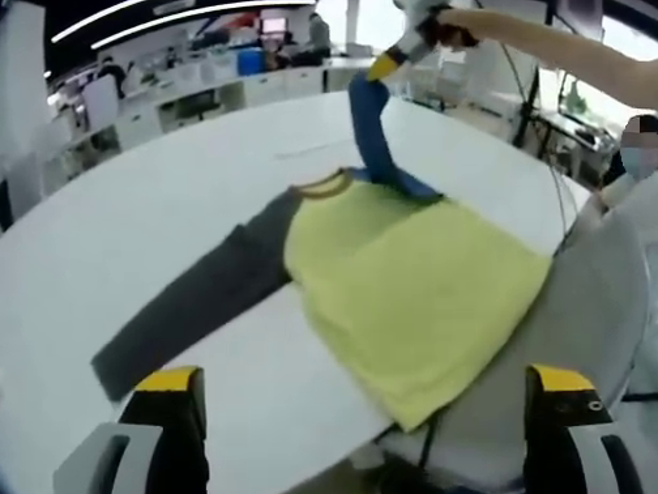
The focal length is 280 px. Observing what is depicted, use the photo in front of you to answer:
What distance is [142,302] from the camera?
1.099 ft

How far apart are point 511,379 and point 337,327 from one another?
213 mm

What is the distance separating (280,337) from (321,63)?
2.849 m

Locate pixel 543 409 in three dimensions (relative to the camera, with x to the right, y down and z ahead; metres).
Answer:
(0.068, 0.053, 0.058)

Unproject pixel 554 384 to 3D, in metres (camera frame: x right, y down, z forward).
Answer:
(0.080, 0.050, 0.066)

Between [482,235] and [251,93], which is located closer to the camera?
[482,235]

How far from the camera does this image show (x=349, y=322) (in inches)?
12.15

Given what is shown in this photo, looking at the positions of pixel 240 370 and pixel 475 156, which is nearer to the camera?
pixel 240 370

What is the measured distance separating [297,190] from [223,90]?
2.793 meters

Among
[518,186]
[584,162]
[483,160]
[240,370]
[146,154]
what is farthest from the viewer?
[584,162]

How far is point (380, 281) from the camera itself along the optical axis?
354 mm

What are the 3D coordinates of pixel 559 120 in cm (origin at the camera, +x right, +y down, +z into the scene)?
(86.6, -50.3, 70.7)

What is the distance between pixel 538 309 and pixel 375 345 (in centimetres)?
24.4

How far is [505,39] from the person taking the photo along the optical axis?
0.253m

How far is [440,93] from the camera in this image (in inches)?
125.01

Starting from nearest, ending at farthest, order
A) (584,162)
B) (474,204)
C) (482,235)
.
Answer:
(482,235)
(474,204)
(584,162)

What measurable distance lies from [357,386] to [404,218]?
0.956 ft

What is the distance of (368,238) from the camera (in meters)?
0.418

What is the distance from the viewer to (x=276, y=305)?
335 millimetres

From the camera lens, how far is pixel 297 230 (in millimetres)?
434

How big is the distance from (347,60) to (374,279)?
385.2 centimetres

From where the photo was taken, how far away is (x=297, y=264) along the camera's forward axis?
0.374m
